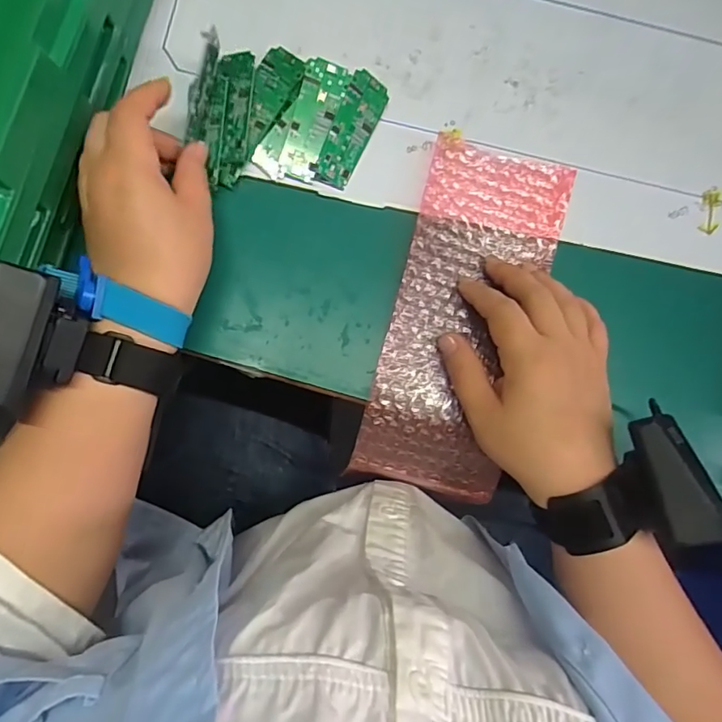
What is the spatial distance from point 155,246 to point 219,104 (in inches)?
4.78

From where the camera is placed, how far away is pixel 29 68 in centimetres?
25.6

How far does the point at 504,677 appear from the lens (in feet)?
0.649

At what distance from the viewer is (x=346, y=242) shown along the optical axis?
350 mm

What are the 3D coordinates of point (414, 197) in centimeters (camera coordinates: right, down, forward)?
(3.6, -10.9, 35.1)

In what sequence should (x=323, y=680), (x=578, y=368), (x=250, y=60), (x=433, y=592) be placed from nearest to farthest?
(x=323, y=680), (x=433, y=592), (x=578, y=368), (x=250, y=60)

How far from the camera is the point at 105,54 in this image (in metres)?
0.310

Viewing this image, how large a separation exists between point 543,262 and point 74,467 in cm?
30.9

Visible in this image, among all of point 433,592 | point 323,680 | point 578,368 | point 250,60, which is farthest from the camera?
point 250,60

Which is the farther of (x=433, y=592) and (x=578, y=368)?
(x=578, y=368)

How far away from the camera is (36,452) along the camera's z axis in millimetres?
267

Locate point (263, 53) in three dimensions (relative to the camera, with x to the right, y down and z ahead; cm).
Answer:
(-6.5, -20.4, 35.4)

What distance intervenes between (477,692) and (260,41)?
1.288 feet

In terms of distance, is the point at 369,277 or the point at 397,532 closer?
the point at 397,532

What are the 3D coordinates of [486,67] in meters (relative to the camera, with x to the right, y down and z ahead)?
(0.088, -0.204, 0.368)

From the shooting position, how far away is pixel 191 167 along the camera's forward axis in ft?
1.027

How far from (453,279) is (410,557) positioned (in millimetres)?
178

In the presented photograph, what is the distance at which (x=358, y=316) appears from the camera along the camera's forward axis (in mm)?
341

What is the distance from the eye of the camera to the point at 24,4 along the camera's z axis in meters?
0.262

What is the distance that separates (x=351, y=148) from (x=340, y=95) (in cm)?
3.2

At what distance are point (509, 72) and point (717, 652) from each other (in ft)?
1.305

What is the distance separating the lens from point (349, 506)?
32.4 centimetres

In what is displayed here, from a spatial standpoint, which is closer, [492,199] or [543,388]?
[543,388]
